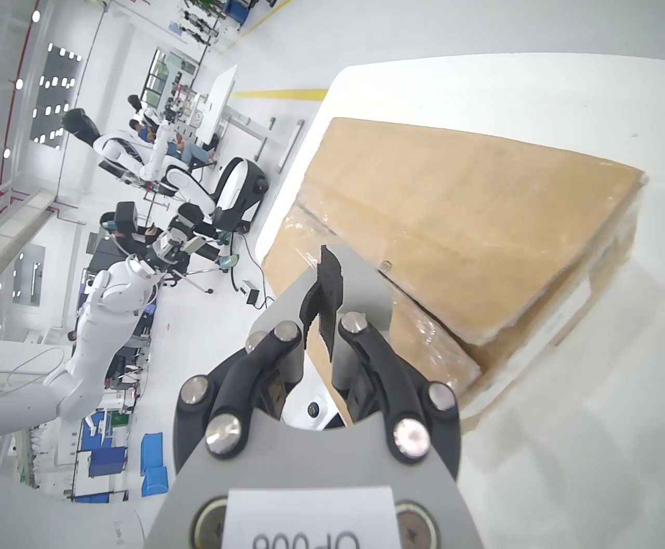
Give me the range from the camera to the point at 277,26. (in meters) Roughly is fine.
3.15m
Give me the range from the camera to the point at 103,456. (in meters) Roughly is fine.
4.11m
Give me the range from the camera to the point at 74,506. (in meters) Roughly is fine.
0.33m
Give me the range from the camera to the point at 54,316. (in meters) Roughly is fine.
5.40m
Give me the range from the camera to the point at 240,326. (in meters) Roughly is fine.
2.20m
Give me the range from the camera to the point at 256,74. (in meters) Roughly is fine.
3.31m
